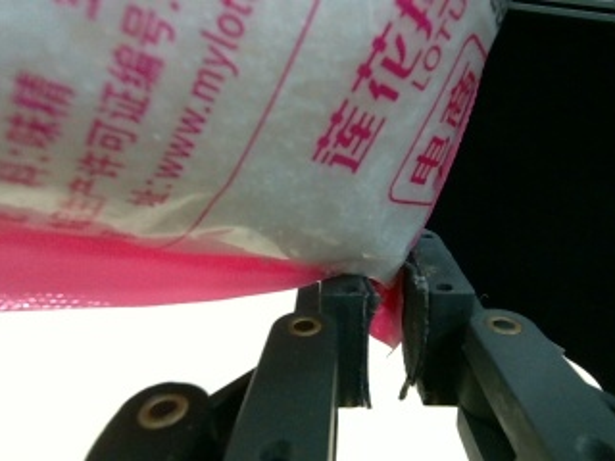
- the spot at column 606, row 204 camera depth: 26.5 cm.
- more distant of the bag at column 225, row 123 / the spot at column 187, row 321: The spot at column 187, row 321.
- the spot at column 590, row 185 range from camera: 26.9 cm.
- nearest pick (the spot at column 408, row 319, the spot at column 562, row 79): The spot at column 408, row 319.
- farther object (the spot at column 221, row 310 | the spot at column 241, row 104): The spot at column 221, row 310.
